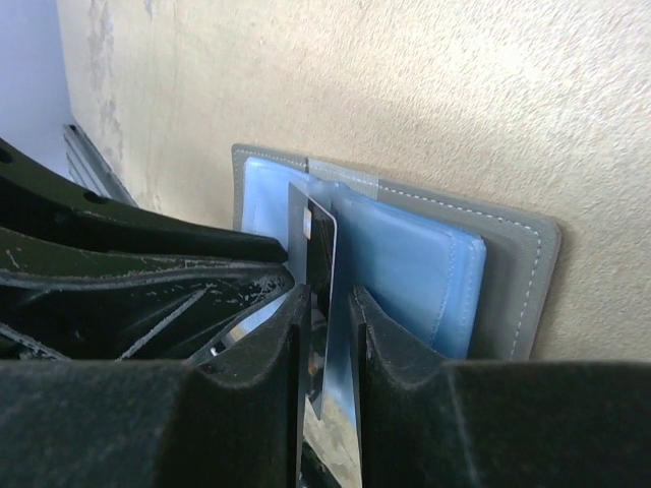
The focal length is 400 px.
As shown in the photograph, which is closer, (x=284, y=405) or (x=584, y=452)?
(x=584, y=452)

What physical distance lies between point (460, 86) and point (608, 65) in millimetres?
36

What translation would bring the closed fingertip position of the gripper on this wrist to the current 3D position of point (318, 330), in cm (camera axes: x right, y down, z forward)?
(-0.4, 1.6, 0.7)

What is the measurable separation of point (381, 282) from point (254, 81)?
0.12 m

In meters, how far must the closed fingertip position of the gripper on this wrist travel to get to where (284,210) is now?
0.05

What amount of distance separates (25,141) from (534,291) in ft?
2.27

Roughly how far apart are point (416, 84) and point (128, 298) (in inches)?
4.74

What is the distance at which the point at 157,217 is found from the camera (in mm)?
165

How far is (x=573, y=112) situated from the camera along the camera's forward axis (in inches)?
3.56

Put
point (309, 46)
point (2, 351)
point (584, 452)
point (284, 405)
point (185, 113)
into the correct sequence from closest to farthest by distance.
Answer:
1. point (584, 452)
2. point (284, 405)
3. point (2, 351)
4. point (309, 46)
5. point (185, 113)

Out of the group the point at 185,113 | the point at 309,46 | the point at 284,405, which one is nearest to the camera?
the point at 284,405

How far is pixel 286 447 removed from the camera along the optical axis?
7.4 cm

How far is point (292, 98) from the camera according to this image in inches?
6.62

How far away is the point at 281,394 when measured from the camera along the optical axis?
2.62 inches

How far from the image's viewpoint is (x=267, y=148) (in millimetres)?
191

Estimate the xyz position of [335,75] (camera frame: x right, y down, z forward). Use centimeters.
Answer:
(0.1, -6.4, 14.6)

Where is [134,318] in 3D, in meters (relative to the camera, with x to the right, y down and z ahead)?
(-0.073, 0.026, 0.147)

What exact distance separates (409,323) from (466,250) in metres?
0.03

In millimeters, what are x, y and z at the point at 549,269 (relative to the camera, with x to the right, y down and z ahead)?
(56, 5, 101)

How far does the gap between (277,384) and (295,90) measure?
0.13 m

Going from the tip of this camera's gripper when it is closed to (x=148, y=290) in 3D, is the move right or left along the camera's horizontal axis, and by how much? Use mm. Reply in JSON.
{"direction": "left", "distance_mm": 64}

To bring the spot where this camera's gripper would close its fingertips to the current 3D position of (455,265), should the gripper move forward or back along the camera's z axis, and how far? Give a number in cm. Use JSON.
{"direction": "back", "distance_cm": 4.1}

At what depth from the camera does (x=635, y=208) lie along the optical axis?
8.5cm

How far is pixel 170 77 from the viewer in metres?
0.26

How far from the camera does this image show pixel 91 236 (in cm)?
15.2

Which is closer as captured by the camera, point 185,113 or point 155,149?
point 185,113

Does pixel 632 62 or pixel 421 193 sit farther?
pixel 421 193
